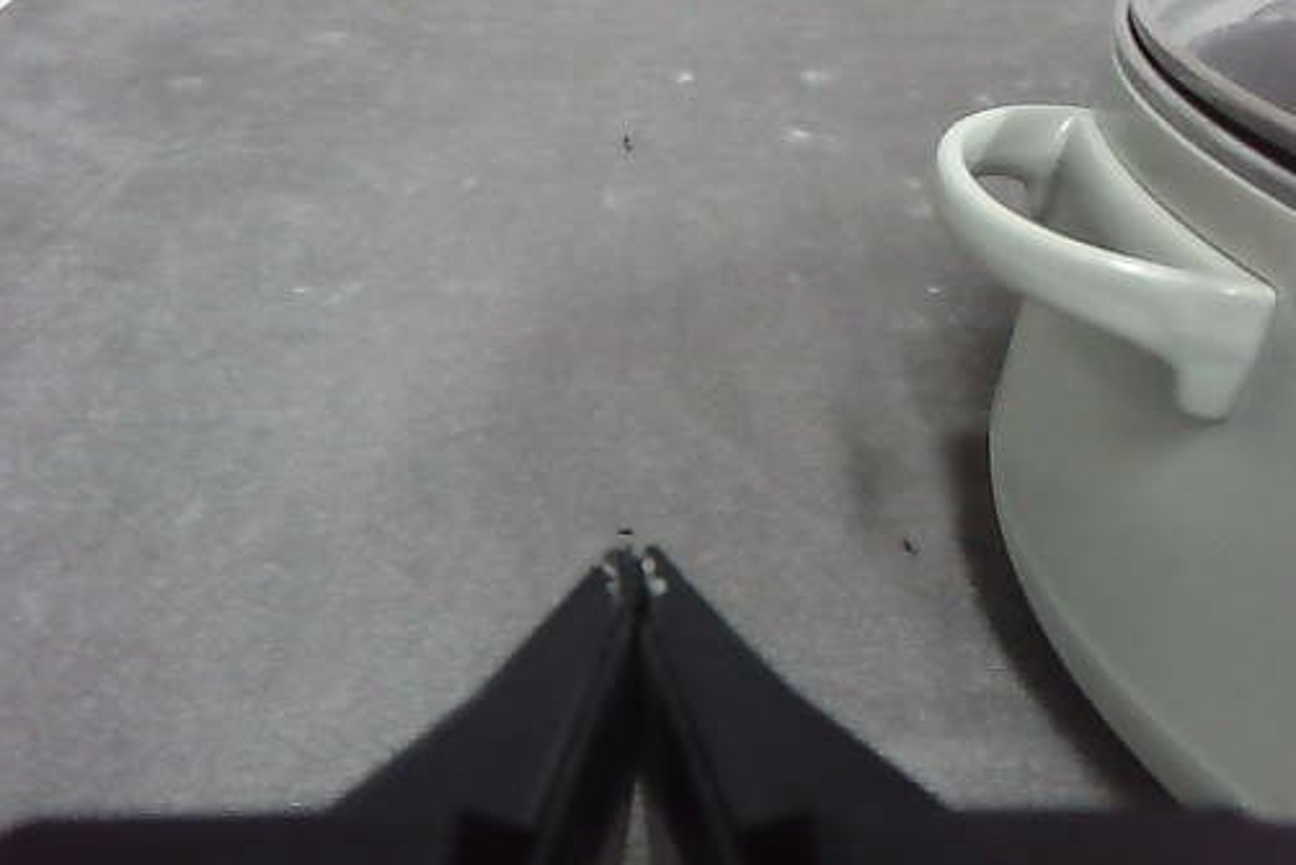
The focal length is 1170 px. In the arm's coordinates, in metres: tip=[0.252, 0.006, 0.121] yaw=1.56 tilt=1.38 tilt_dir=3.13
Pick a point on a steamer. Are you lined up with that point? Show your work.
Steamer: pixel (1232, 504)
Spot straight below the gripper: below the image
Error right in the image ≈ 0.099 m
Error up in the image ≈ 0.052 m
Image right, in the arm's axes = (cos(yaw), sin(yaw)) = (cos(1.56), sin(1.56)) = (0.011, 1.000)
Image up, in the arm's axes = (-sin(yaw), cos(yaw)) = (-1.000, 0.011)
Move = error right · image right + error up · image up = 0.099 · (0.011, 1.000) + 0.052 · (-1.000, 0.011) = (-0.051, 0.100) m
Target = tip + move = (0.252, 0.006) + (-0.051, 0.100) = (0.201, 0.106) m
Distance to move = √((-0.051)² + 0.100²) = 0.112 m
Lined up (within 0.02 m)? 0.112 ≥ 0.02, so no
